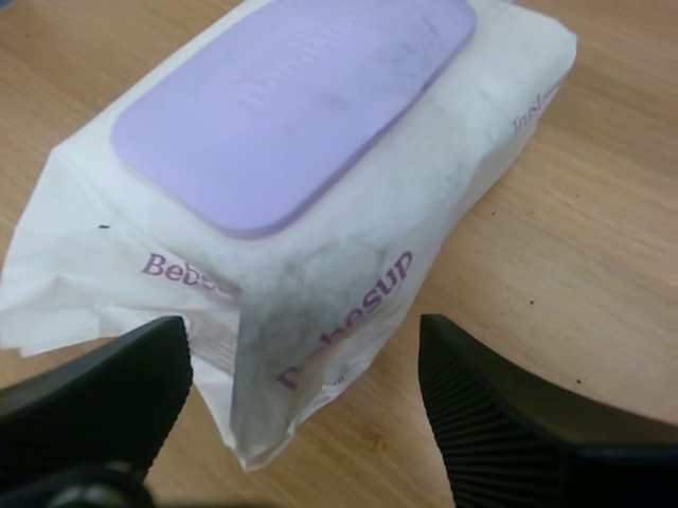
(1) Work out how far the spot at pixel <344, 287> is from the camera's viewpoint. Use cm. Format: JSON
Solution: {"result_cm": 11}
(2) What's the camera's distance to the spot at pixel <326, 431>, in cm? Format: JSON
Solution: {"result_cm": 15}
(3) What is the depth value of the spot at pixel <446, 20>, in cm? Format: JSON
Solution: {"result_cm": 14}
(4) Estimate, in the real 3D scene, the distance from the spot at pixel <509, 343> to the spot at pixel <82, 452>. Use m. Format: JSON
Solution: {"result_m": 0.14}
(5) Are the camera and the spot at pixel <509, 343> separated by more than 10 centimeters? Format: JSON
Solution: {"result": true}
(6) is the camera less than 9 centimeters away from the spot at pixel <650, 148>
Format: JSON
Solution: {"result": false}
